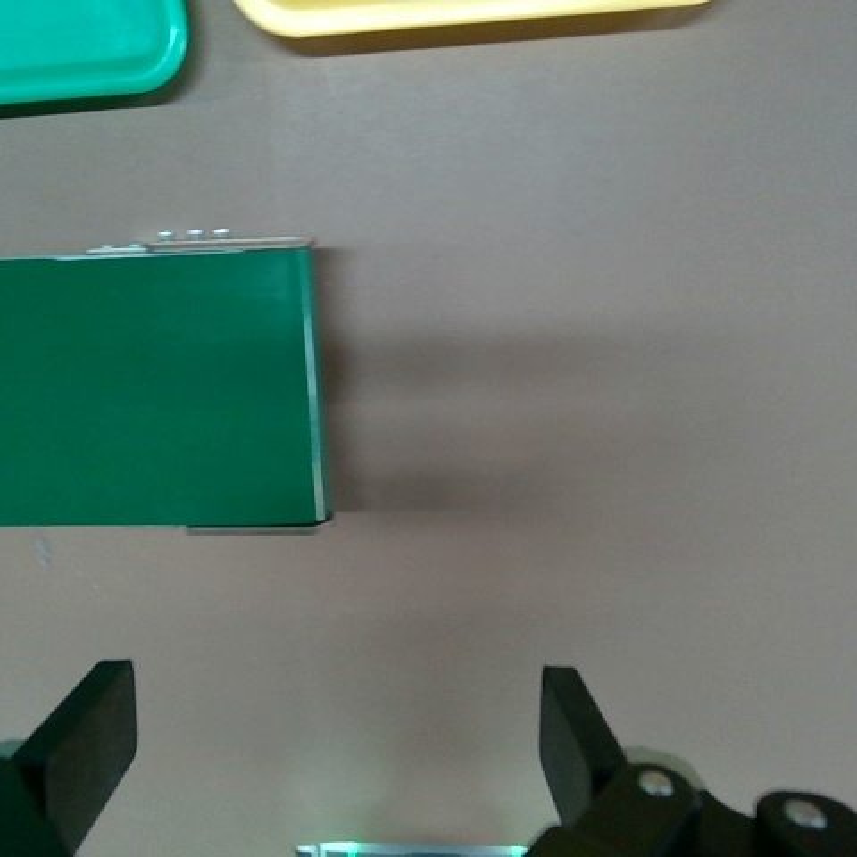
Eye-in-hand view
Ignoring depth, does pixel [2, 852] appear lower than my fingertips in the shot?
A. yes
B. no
A.

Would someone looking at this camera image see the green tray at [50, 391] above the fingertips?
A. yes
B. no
A.

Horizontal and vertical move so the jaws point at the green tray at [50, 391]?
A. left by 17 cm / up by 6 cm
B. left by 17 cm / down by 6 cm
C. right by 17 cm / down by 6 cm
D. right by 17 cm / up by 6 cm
A.

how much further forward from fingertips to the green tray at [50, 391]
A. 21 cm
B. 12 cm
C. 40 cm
A.

